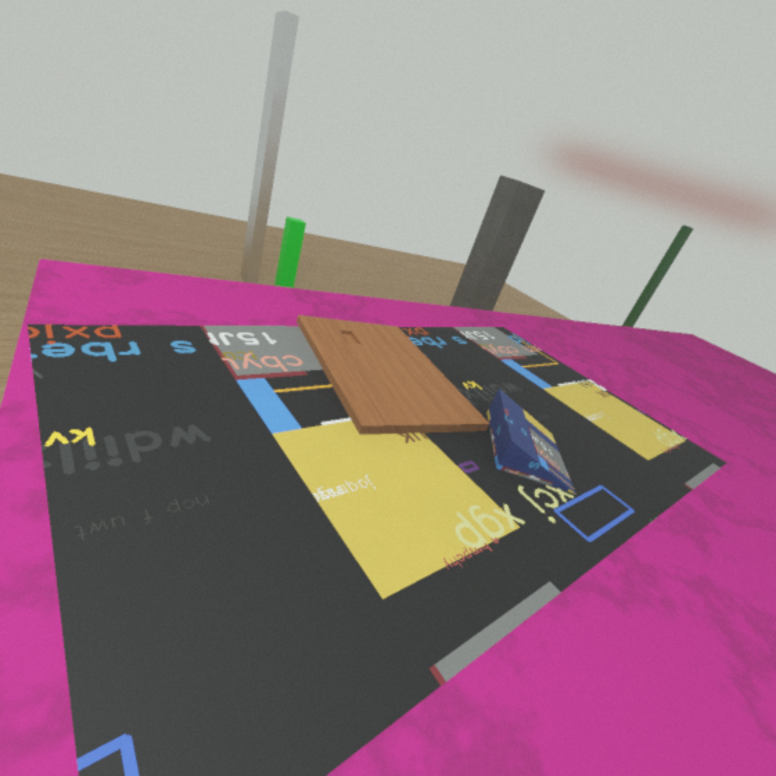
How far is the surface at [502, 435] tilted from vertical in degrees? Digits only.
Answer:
1
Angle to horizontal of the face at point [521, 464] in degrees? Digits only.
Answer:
90
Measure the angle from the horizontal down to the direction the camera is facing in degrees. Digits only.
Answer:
28
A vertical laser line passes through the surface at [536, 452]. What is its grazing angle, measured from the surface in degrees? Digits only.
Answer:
67
